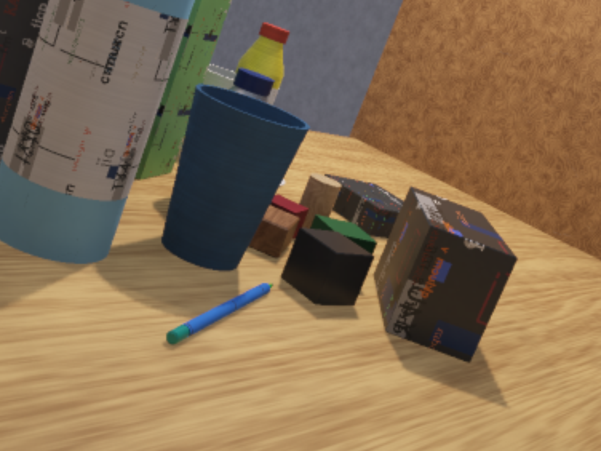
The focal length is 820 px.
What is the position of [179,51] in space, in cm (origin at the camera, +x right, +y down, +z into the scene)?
(-9.6, -13.7, 64.3)

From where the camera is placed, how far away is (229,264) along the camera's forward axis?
54.7 centimetres

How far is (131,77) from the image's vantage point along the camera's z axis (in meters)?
0.437

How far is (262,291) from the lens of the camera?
0.522m

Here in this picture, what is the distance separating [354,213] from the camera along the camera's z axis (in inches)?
31.50

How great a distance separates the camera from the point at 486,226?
0.602m

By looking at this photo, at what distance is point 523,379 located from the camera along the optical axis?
56.8 centimetres

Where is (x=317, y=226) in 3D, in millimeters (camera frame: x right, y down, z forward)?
(13, 0, 622)

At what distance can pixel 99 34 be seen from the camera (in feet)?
1.388

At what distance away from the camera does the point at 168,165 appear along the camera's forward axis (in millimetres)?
714

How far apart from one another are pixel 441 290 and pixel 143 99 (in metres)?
0.231

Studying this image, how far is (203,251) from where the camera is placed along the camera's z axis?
0.534 metres

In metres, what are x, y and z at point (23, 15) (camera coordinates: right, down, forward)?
(-0.163, -0.123, 0.472)
